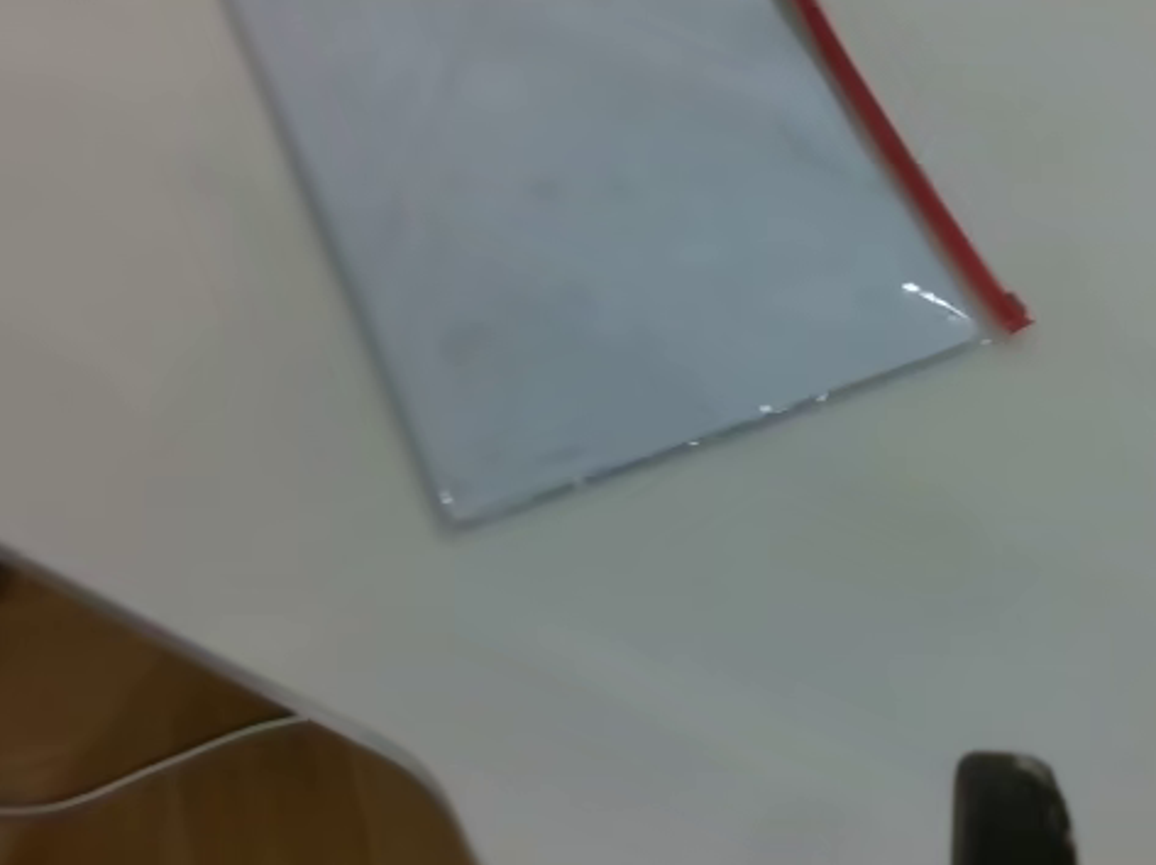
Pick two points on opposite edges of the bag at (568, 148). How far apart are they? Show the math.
Real span ≈ 23.3 cm
Opposite edges: (331, 248), (836, 37)
Span in the image = sqrt((836 - 331)^2 + (248 - 37)^2) = 547 px
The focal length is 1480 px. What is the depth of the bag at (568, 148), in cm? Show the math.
Distance = focal length * real span / span in the image = 1480 * 23.3 / 547 = 63.0 cm
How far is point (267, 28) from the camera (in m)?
0.62
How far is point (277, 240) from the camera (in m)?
0.56
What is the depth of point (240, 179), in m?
0.58
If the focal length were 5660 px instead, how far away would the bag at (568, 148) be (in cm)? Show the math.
Distance = focal length * real span / span in the image = 5660 * 23.3 / 547 = 241.1 cm
